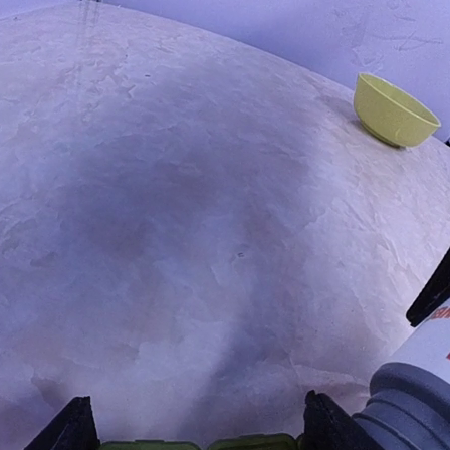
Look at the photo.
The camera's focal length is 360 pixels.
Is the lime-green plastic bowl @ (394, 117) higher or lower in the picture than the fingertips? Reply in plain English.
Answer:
In the picture, the lime-green plastic bowl @ (394, 117) appears higher than the fingertips.
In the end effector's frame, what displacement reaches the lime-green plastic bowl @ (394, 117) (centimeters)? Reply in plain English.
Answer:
For the jaws to reach the lime-green plastic bowl @ (394, 117), they need to travel 20.5 cm right, 6.2 cm up and 27.4 cm forward.
